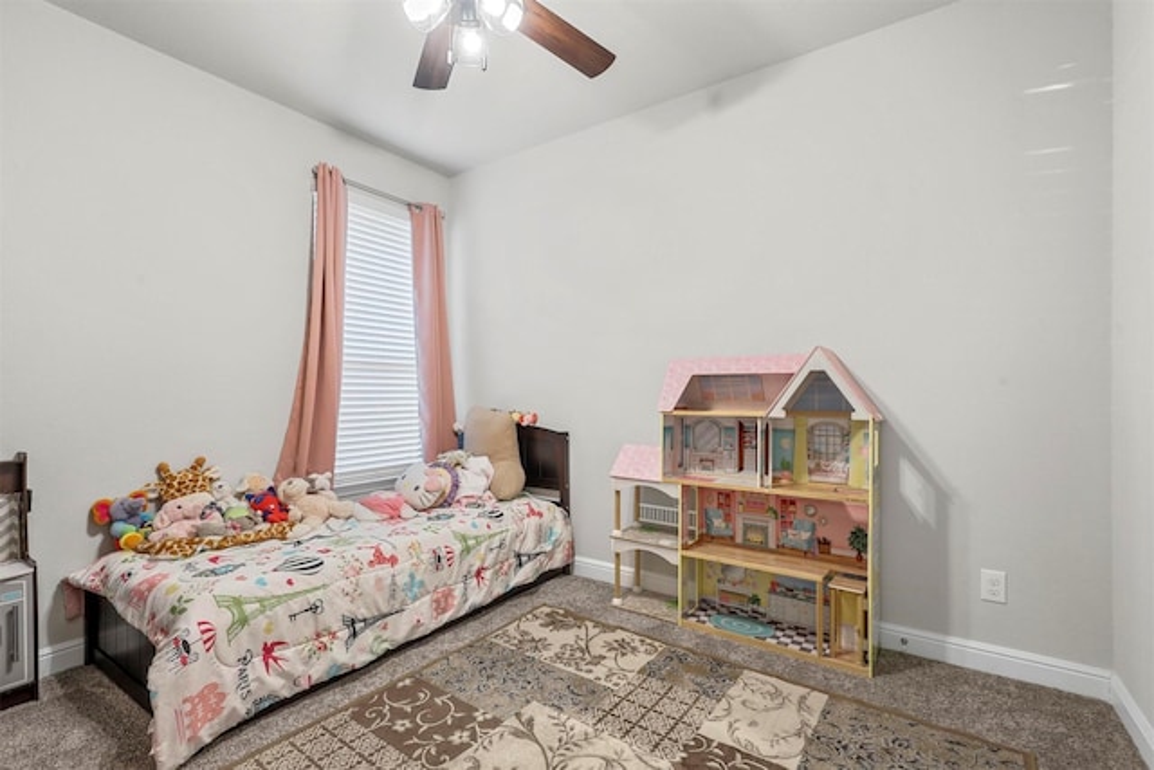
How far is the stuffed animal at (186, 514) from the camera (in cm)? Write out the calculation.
Edge pixels: (148, 536), (225, 525)
True span: about 32.7 cm
Span in pixels = sqrt((225 - 148)^2 + (536 - 525)^2) = 78 px
Focal length: about 560 px
Distance = focal length * true span / span in pixels = 560 * 32.7 / 78 = 234.8 cm
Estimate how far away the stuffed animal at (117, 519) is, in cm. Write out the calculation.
Edge pixels: (89, 516), (153, 516)
True span: about 26.2 cm
Span in pixels = 153 - 89 = 64 px
Distance = focal length * true span / span in pixels = 560 * 26.2 / 64 = 229.2 cm
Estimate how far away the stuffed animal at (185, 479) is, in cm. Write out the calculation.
Edge pixels: (151, 488), (219, 472)
True span: about 30.8 cm
Span in pixels = sqrt((219 - 151)^2 + (488 - 472)^2) = 70 px
Distance = focal length * true span / span in pixels = 560 * 30.8 / 70 = 246.4 cm
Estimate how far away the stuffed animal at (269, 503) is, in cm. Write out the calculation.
Edge pixels: (245, 494), (288, 521)
True span: about 24.0 cm
Span in pixels = sqrt((288 - 245)^2 + (521 - 494)^2) = 51 px
Distance = focal length * true span / span in pixels = 560 * 24.0 / 51 = 263.5 cm
